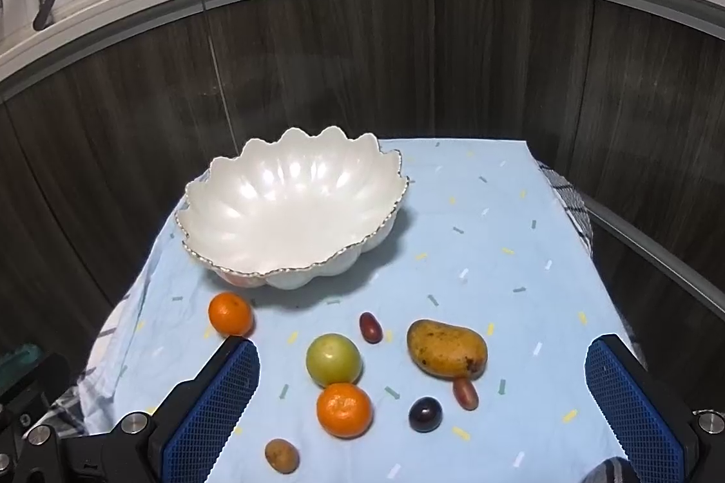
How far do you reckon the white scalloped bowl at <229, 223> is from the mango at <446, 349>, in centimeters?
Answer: approx. 33.2 cm
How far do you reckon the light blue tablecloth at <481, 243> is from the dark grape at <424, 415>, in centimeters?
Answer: approx. 22.8 cm
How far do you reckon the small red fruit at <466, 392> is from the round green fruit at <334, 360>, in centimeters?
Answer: approx. 11.1 cm
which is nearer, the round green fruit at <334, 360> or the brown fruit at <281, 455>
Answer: the brown fruit
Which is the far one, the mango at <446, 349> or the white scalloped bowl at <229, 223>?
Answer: the white scalloped bowl
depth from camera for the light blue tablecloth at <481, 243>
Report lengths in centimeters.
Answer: approx. 46.2 cm
